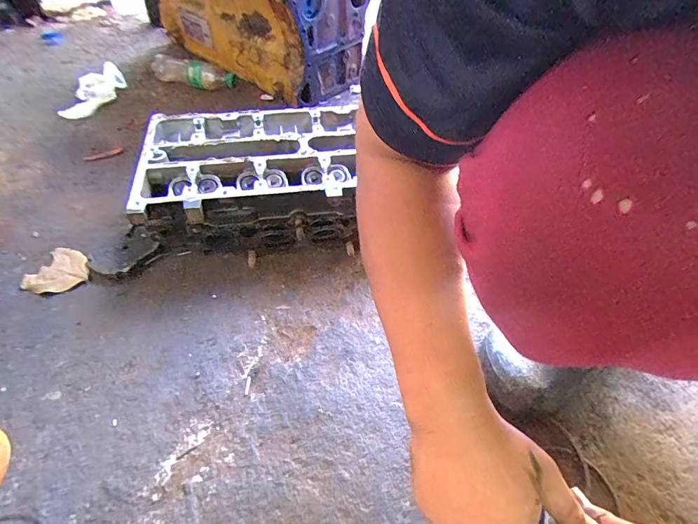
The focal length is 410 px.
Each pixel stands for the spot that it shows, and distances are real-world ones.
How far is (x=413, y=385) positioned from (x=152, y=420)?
30.2 cm

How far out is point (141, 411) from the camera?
0.45m

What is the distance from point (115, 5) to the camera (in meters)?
1.44

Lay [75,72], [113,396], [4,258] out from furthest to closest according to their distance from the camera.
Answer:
[75,72]
[4,258]
[113,396]

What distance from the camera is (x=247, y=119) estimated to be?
0.62 m

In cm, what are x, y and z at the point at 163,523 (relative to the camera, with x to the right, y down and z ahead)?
(-17.3, 24.4, 38.0)

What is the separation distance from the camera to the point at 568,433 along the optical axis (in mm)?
446

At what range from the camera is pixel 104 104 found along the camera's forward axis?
2.912 ft

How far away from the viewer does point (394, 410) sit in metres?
0.45

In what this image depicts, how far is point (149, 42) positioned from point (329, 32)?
1.804 ft

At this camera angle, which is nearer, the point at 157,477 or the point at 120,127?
the point at 157,477

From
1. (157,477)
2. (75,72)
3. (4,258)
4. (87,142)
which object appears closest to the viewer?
(157,477)

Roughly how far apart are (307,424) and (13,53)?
1270 millimetres

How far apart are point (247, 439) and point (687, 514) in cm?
43.9

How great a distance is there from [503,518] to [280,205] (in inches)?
16.57

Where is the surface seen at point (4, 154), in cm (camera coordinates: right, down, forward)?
(-63.2, -19.7, 74.8)

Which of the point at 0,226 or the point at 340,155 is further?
the point at 0,226

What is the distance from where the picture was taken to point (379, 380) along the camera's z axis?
47.5cm

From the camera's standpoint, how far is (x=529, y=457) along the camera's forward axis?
0.29m

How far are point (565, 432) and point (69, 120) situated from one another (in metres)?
1.02

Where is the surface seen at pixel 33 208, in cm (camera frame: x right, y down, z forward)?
(-50.2, -8.5, 64.8)

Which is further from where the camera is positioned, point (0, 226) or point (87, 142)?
point (87, 142)

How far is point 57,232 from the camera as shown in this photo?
625 millimetres
